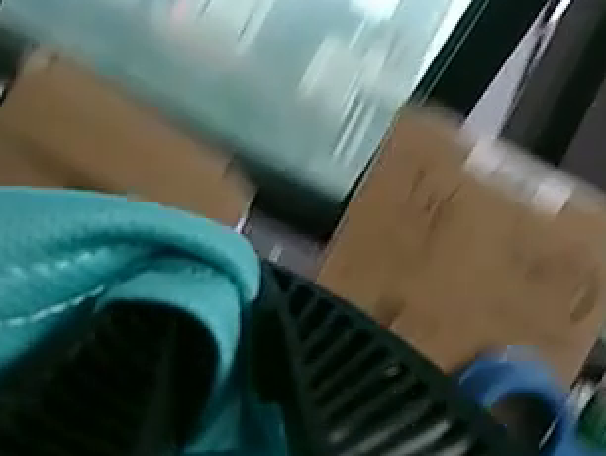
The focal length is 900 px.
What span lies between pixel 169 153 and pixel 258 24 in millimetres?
338

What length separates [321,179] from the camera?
2.291ft

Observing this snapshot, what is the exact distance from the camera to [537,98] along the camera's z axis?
1.927 ft

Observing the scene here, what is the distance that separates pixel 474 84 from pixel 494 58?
0.023 metres

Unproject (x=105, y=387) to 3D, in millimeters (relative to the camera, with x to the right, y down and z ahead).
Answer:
(-22, 18, 104)

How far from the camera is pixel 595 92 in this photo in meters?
0.563

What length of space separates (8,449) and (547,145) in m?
0.526

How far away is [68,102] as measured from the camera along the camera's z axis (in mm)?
352

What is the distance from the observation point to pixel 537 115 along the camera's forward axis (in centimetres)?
58.7

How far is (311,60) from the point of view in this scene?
67.9cm

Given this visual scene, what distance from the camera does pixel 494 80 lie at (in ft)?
2.071

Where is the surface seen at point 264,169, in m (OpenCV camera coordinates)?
(-0.029, -0.044, 0.676)

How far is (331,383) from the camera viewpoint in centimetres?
10.4

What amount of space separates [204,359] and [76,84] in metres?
0.255

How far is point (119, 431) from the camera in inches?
3.87

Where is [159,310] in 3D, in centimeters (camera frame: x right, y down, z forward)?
(-1.9, 1.1, 11.8)
